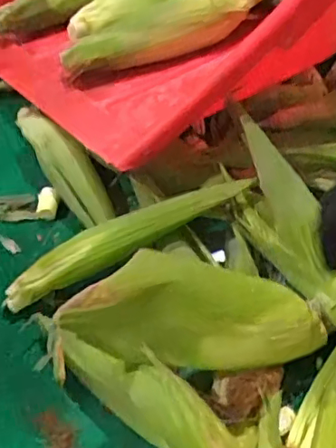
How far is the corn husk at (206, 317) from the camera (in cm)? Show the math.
Edge pixels: (58, 309), (327, 340)
Real size: about 22.1 cm
Apparent size = sqrt((327 - 58)^2 + (340 - 309)^2) = 271 px
Focal length: about 560 px
Depth = focal length * real size / apparent size = 560 * 22.1 / 271 = 45.7 cm
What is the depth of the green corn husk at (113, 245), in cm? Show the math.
Edge pixels: (3, 303), (251, 180)
Real size: about 26.8 cm
Apparent size = sqrt((251 - 3)^2 + (303 - 180)^2) = 277 px
Depth = focal length * real size / apparent size = 560 * 26.8 / 277 = 54.2 cm
